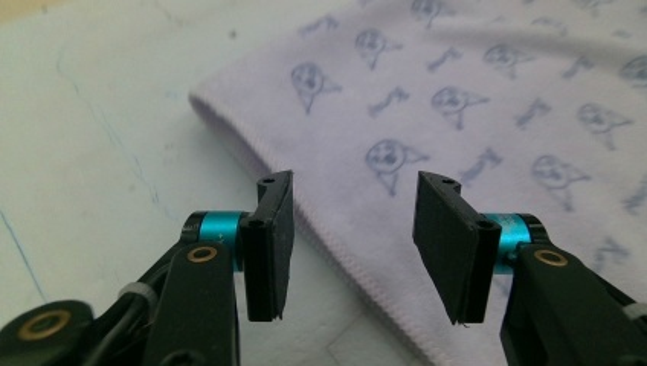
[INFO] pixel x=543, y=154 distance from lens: 16.8cm
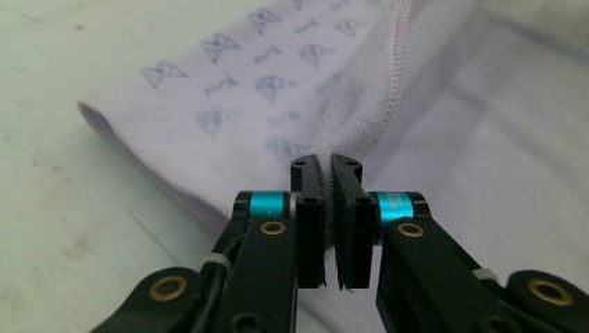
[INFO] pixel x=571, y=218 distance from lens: 19.3cm
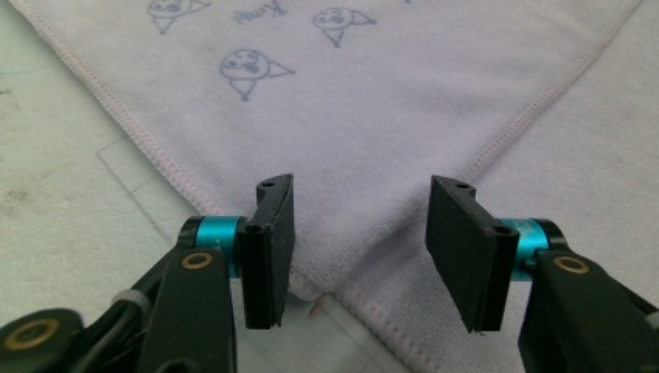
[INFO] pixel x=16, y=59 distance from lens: 14.9cm
